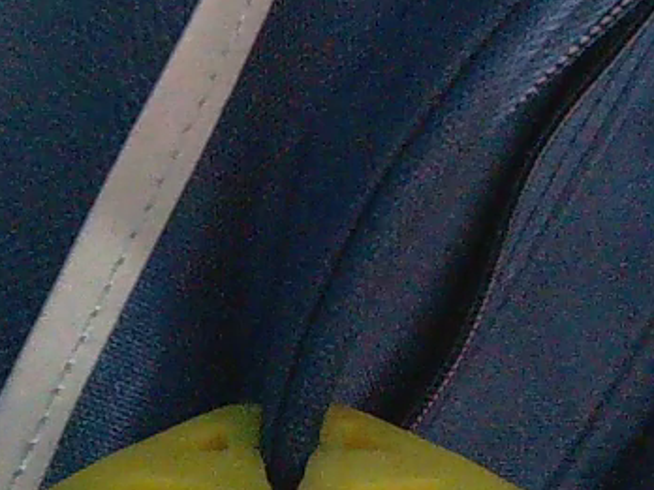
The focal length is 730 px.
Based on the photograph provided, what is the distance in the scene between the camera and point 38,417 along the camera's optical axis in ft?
0.324

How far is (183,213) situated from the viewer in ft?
0.347

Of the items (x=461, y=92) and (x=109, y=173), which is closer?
(x=461, y=92)

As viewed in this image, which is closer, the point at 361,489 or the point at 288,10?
the point at 361,489

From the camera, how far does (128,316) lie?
103 mm

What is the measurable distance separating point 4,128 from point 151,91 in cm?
2.2

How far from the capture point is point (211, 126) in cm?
10.7

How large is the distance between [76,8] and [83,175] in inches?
1.01

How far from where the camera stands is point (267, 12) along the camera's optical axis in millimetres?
108

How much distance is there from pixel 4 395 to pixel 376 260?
55 mm

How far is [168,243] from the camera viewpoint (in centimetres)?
10.5

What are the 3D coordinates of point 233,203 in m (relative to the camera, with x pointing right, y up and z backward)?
(-0.014, 0.006, -0.108)

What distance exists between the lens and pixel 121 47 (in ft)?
0.346

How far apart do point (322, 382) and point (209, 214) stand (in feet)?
0.122

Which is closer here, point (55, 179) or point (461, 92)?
point (461, 92)

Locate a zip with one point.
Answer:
[587, 42]

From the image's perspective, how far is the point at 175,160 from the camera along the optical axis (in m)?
0.105

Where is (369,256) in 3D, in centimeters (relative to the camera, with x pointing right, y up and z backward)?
(0.4, -0.1, -8.0)
